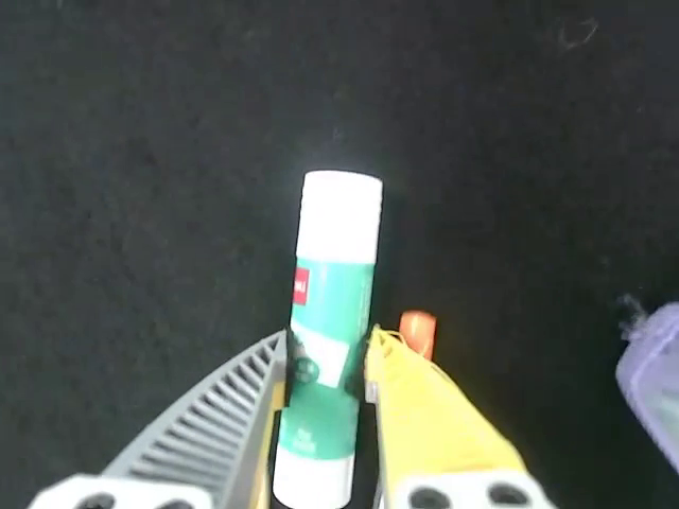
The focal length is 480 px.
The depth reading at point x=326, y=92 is 12.7 centimetres.
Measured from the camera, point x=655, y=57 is 13.0 centimetres away.
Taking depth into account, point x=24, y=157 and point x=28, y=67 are 2.3 centimetres apart.
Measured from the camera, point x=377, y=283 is 13.4 centimetres away.
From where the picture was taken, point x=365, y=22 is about 12.5 centimetres away.
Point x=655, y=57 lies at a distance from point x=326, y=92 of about 9.0 centimetres.
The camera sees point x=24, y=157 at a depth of 12.7 centimetres.
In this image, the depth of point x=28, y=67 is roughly 12.6 centimetres.
